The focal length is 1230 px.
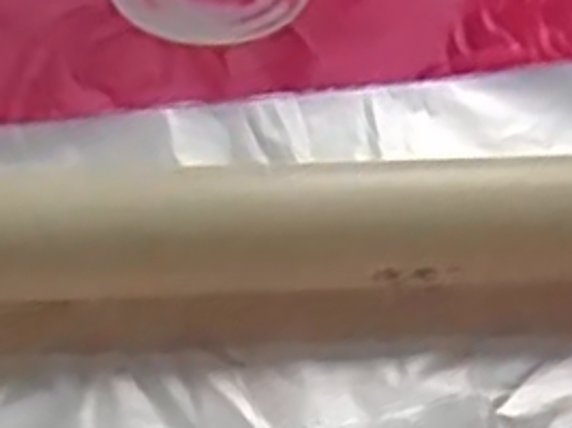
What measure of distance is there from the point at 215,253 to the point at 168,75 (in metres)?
0.099

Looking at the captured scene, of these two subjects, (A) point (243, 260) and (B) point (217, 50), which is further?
(B) point (217, 50)

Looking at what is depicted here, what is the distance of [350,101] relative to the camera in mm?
421

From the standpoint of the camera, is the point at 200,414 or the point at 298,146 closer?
the point at 200,414

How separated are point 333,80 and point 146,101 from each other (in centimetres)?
6.5

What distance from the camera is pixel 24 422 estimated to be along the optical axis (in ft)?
1.206

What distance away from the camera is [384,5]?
1.470ft

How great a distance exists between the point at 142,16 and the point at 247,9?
38 millimetres

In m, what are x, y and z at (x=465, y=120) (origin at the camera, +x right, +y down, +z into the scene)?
(0.061, -0.032, 0.414)

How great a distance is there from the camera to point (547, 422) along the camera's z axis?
1.190 ft

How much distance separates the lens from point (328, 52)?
1.436ft

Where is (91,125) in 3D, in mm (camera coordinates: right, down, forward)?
(-65, -30, 415)

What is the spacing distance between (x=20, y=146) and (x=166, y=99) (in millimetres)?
53

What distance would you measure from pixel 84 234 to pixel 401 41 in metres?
0.145

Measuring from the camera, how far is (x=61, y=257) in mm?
358

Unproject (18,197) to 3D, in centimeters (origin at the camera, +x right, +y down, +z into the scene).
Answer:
(-7.5, -0.5, 35.5)

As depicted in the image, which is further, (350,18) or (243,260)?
(350,18)

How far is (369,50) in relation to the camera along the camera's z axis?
0.437 meters

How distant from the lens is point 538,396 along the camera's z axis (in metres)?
0.366

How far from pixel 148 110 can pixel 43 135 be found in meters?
0.035

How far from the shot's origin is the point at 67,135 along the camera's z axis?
412mm
